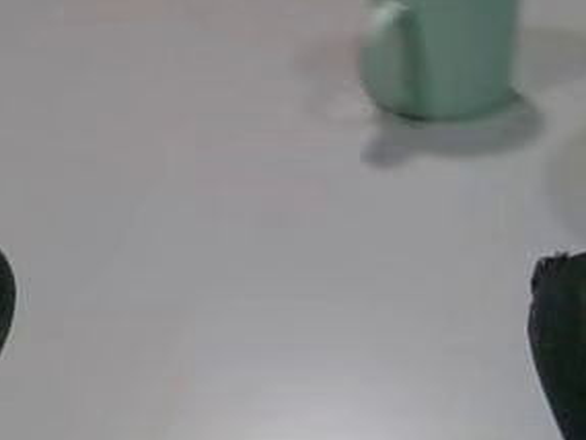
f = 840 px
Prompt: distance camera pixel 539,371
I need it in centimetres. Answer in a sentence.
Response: Pixel 539,371 sits 10 centimetres from the camera.

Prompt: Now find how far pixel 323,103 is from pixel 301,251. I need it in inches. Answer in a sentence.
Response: distance from pixel 301,251 to pixel 323,103 is roughly 5 inches

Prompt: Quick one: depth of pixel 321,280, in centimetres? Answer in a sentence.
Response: Looking through the camera, pixel 321,280 is about 33 centimetres away.

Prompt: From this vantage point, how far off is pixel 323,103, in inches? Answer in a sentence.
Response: In this image, the depth of pixel 323,103 is roughly 18 inches.

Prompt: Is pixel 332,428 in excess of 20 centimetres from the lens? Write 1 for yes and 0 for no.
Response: 1

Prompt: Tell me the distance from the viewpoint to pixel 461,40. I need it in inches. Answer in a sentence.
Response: The depth of pixel 461,40 is 16 inches.

